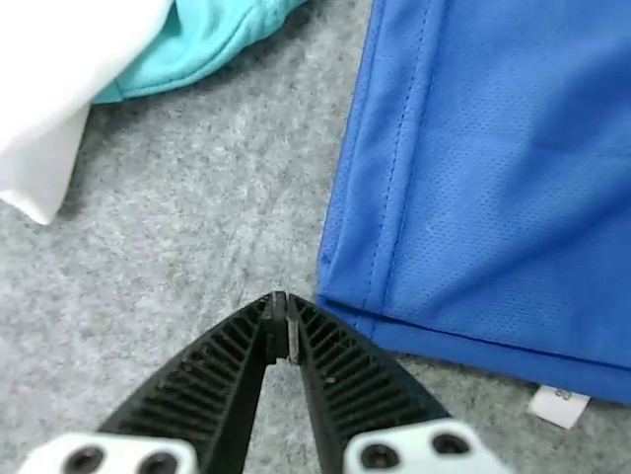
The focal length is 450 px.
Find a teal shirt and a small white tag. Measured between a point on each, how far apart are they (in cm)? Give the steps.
Teal shirt: pixel (202, 35), depth ≈ 13.1 cm
Small white tag: pixel (559, 407), depth ≈ 13.3 cm
Offset in the image plane ≈ 15.1 cm
Depth offset = 13.3 − 13.1 = 0.2 cm
Straight-line distance = √(offset in the image plane² + depth offset²) = √(15.1² + 0.2²) = 15.1 cm
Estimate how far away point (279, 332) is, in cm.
11.8
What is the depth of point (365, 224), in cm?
13.0
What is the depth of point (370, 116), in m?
0.133
